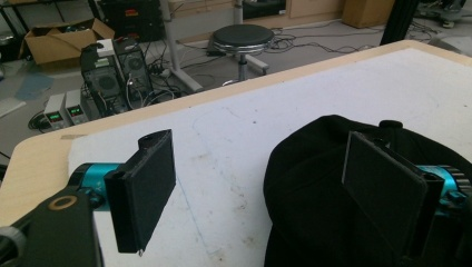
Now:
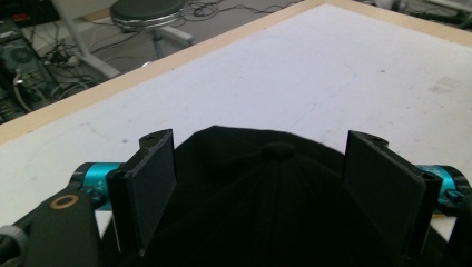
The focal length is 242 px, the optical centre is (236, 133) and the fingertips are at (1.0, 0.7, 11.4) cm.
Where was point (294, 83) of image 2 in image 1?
[382, 104]
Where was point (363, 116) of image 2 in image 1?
[444, 135]
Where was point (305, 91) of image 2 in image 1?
[392, 111]
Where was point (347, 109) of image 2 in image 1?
[430, 128]
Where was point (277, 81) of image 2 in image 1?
[368, 101]
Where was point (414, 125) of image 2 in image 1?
out of view
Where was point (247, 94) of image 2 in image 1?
[344, 106]
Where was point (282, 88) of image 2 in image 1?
[372, 106]
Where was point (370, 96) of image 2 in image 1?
[451, 122]
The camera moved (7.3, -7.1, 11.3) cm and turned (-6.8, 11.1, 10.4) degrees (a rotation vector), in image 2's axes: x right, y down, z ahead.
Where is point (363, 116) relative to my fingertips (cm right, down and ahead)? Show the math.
In image 1: (444, 135)
Lens distortion: small
Without the rotation = (444, 135) rotated by (6.8, -11.1, -10.4) degrees = (371, 78)
Disparity in y = 78 − 116 = -38 px
Pixels from centre = 78 − 133 = -55 px
Depth = (focal length × move down − pixels from centre × move ahead) / disparity = (242 × (-7.1) − (-55) × 11.3) / (-38) = (-1718.2 − (-621.5)) / (-38) = -1096.7 / (-38) = 28.9 cm
Right of the camera ≈ 15.3 cm
Down from the camera ≈ -2.1 cm
From the fingertips = (right, down, depth) − fingertips = (15.3, -2.1, 28.9) − (1.0, 0.7, 11.4) = (14.3, -2.8, 17.5) cm
Between the fingers? no
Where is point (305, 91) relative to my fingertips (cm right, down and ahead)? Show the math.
In image 1: (392, 111)
Lens distortion: small
Without the rotation = (392, 111) rotated by (6.8, -11.1, -10.4) degrees = (327, 63)
Disparity in y = 63 − 91 = -28 px
Pixels from centre = 63 − 133 = -70 px
Depth = (focal length × move down − pixels from centre × move ahead) / disparity = (242 × (-7.1) − (-70) × 11.3) / (-28) = (-1718.2 − (-791)) / (-28) = -927.2 / (-28) = 33.1 cm
Right of the camera = (x − centre x) × depth / focal length = (305 − 236) × 33.1 / 242 = 9.4 cm
Down from the camera = (y − centre y) × depth / focal length = (91 − 133) × 33.1 / 242 = -5.7 cm
From the fingertips = (right, down, depth) − fingertips = (9.4, -5.7, 33.1) − (1.0, 0.7, 11.4) = (8.4, -6.4, 21.7) cm
Between the fingers? no
